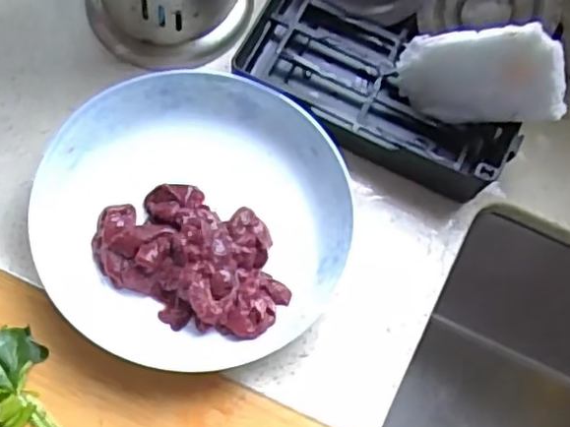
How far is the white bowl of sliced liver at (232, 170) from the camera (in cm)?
40.9
